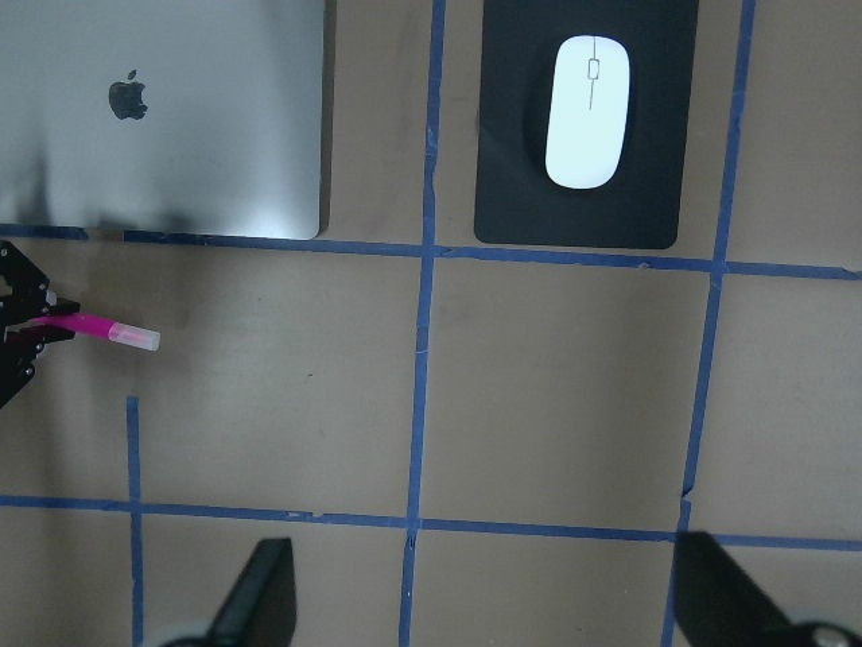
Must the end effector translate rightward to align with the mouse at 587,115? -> Yes.
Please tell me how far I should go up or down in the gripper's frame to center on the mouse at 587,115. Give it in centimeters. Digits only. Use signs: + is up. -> 18
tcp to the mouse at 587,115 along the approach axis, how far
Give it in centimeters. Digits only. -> 34
